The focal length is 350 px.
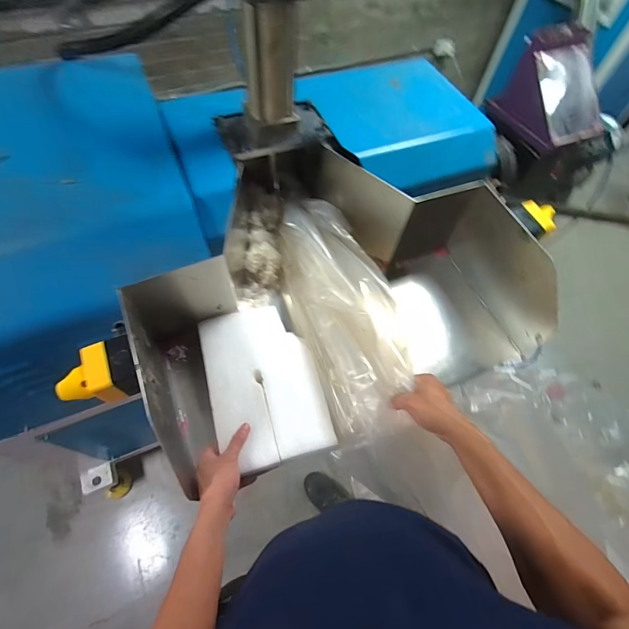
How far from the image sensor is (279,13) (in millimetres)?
564

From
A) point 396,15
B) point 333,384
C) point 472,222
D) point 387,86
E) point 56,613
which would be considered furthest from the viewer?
point 396,15

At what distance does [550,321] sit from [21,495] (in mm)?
1865

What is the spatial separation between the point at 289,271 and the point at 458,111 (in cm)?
54.1

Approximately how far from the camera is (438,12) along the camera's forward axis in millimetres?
2088

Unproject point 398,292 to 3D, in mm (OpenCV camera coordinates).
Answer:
(263, -70, 1100)

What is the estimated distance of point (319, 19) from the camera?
6.269 ft

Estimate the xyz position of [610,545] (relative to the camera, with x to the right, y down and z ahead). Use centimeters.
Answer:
(83.3, 64.9, 98.9)

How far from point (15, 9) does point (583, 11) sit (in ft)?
8.087

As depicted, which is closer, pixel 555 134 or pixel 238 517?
pixel 555 134

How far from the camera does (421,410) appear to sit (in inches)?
21.30

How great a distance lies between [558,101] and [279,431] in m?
1.261

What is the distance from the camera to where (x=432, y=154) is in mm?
779

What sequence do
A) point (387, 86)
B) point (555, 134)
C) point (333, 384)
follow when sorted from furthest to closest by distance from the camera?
1. point (555, 134)
2. point (387, 86)
3. point (333, 384)

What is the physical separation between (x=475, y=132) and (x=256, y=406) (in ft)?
2.479

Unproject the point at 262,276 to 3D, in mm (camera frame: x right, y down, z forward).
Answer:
(-118, -87, 797)

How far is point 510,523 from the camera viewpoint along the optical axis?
1.460ft

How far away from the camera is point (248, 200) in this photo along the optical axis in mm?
824

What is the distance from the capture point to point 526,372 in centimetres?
176.8

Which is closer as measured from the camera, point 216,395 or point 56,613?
point 216,395

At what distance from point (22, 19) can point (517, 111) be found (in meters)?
1.923

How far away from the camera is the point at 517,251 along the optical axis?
2.335 ft

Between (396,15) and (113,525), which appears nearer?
(113,525)
